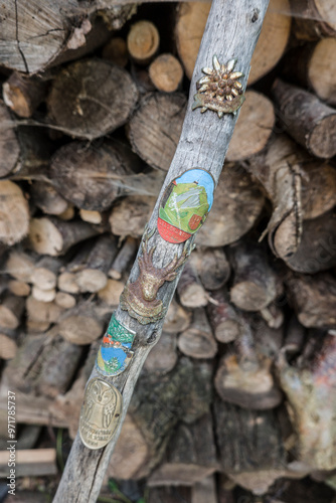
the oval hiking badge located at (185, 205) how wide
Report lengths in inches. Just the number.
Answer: 1.0
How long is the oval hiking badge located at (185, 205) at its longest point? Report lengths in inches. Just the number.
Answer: 1.6
